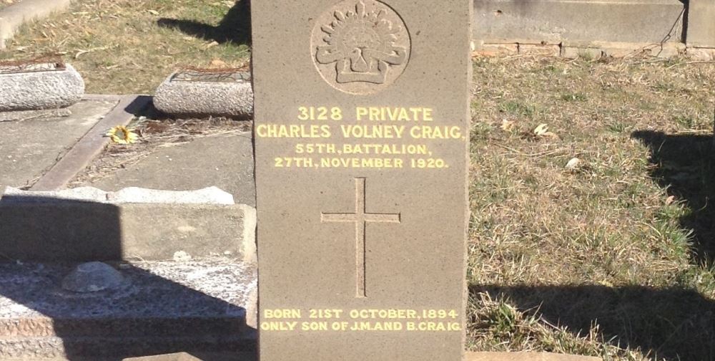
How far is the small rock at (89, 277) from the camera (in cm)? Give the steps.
Opposite edges: (61, 282), (123, 276)
True span ≈ 28.2 cm
Span in the image = √((123 − 61)² + (282 − 276)²) = 62 px
Focal length ≈ 960 px
Depth = focal length × true span / span in the image = 960 × 28.2 / 62 = 436.6 cm
